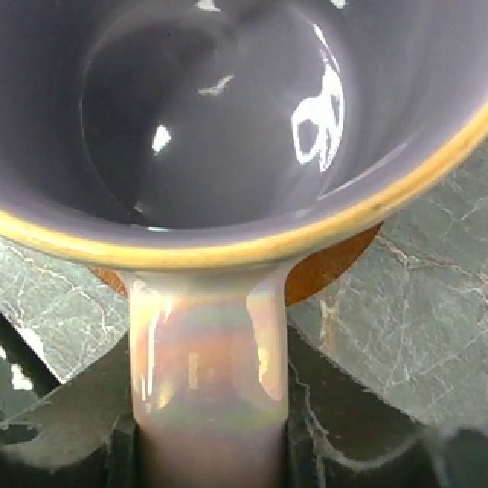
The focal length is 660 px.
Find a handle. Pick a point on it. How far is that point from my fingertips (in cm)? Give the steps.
Where the fingertips would meet: pixel (215, 308), depth ≈ 15.0 cm
Handle: pixel (209, 324), depth ≈ 8.4 cm
Forward = object depth - fingertip depth = 8.4 - 15.0 = -6.6 cm
Right of the fingertips ≈ 0.0 cm
Down from the fingertips ≈ -0.5 cm
Straight-line distance = √(forward² + right² + down²) = √((-6.6)² + 0.0² + (-0.5)²) = 6.6 cm
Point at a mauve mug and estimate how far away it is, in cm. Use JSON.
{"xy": [179, 60], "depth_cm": 17.2}
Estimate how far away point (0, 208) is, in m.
0.07
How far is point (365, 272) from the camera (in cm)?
20.0
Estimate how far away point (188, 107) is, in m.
0.17
